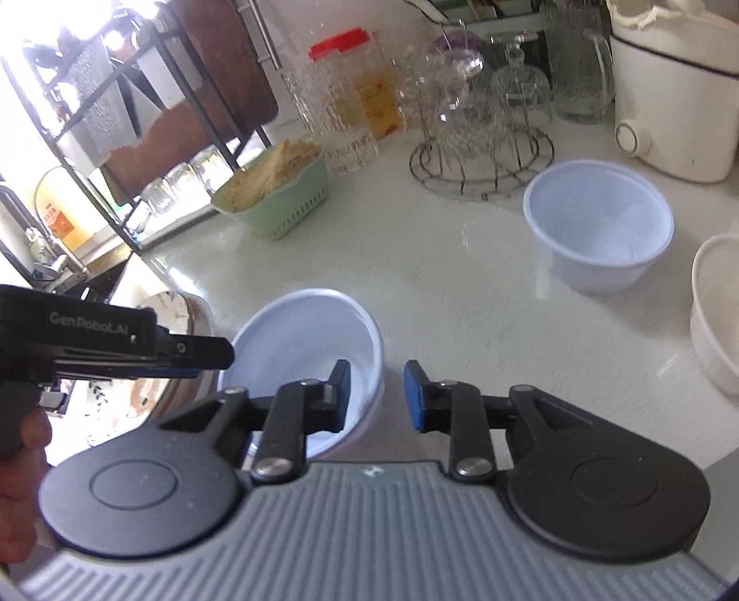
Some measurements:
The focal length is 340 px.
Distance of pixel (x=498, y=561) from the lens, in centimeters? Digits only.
3.3
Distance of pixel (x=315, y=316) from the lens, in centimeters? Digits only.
20.1
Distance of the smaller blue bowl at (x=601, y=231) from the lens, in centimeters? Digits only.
23.9
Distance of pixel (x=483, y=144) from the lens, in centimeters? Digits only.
26.3
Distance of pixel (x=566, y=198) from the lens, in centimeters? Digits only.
24.5
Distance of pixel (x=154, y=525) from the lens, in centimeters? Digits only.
3.4
